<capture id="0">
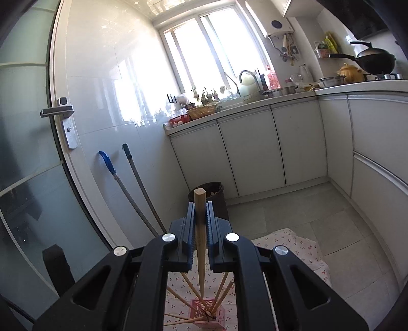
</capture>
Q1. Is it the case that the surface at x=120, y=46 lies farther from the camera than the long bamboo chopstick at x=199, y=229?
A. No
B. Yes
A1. B.

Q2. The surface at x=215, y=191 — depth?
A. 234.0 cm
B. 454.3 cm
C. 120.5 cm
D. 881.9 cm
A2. C.

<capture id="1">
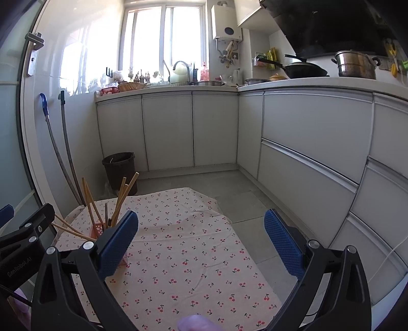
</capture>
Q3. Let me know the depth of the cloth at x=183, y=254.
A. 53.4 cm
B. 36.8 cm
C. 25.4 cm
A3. B.

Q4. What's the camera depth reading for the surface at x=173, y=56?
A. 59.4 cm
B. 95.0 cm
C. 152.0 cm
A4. C.

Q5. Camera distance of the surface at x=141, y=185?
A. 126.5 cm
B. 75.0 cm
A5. A.

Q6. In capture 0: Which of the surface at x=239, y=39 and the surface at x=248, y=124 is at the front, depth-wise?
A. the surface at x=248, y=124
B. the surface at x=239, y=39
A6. A.

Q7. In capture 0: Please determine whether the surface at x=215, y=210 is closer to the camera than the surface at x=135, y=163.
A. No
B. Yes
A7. A.

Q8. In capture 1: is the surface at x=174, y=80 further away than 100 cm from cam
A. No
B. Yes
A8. B.

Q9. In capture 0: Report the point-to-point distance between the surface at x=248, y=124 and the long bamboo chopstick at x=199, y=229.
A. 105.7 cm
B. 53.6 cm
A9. A.

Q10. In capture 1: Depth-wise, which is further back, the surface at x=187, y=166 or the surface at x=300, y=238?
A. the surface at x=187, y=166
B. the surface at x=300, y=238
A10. A.

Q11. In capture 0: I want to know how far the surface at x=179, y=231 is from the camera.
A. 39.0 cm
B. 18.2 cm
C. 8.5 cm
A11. C.

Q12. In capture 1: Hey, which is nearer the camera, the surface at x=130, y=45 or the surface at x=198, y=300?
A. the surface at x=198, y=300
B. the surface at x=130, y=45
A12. A.

